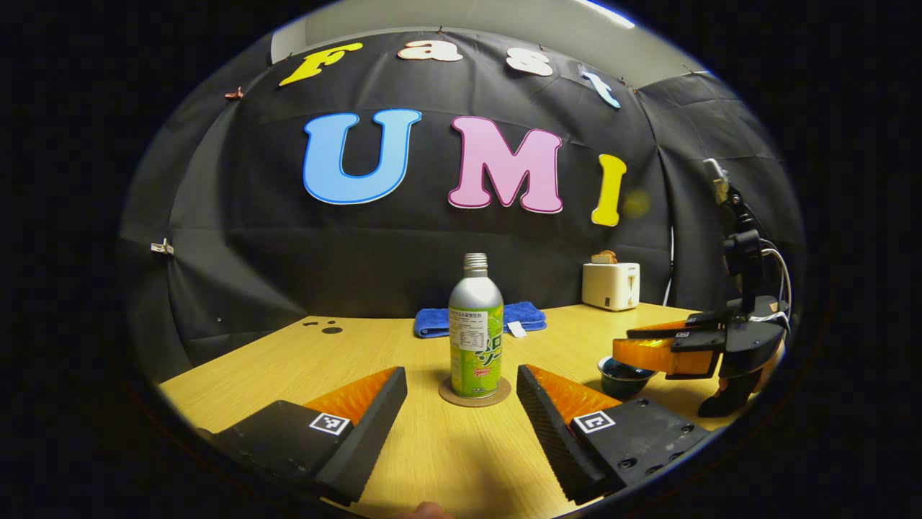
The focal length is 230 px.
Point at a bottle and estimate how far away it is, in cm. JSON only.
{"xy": [475, 301], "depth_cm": 25.5}
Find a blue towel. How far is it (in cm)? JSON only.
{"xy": [430, 325], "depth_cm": 52.9}
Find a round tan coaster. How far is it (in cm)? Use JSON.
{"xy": [469, 402], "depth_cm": 24.8}
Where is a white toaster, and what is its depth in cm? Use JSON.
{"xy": [609, 280], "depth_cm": 67.8}
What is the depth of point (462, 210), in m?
0.623
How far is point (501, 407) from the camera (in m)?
0.235
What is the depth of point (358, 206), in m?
0.555
